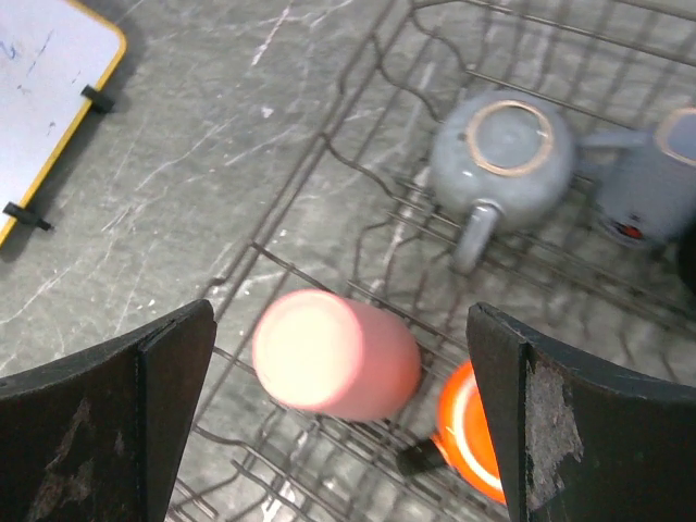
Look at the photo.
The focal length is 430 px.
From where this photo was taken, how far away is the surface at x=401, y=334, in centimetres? around 29.3 cm
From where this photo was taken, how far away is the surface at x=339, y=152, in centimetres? around 41.0 cm
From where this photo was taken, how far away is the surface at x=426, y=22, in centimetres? around 43.0 cm
